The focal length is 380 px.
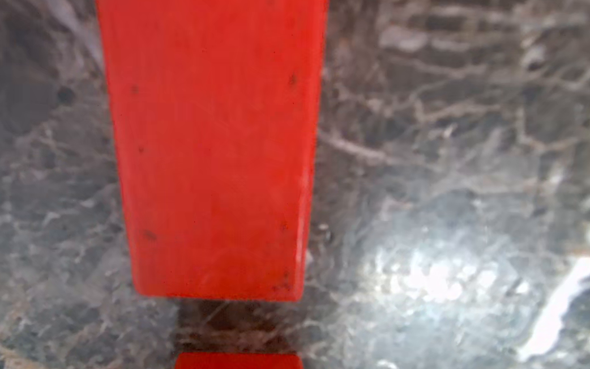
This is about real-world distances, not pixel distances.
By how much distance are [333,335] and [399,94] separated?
0.164 ft

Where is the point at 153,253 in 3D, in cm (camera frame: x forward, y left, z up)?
(5.9, 2.4, -1.1)

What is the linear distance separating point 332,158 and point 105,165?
1.70 inches

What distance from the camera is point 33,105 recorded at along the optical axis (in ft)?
0.21

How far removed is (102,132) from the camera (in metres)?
0.07

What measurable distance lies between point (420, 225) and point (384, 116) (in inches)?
0.87

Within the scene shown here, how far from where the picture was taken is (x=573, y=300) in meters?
0.09

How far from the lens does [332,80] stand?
0.07 meters

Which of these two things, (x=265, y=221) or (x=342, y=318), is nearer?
(x=265, y=221)

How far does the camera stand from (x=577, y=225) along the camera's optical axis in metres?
0.08

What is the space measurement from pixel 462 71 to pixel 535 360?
65 millimetres

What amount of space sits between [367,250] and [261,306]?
2.5 centimetres

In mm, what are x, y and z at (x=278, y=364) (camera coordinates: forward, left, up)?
(83, 4, -38)

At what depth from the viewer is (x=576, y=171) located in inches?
3.04

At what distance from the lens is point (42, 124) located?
65mm

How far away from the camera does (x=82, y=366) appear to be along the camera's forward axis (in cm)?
8.5

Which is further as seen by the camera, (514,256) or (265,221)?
(514,256)

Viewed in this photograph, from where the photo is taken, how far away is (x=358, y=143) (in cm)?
7.2

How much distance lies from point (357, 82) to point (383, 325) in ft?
0.16

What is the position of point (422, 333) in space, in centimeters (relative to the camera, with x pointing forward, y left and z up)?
(8.8, -2.8, -3.1)
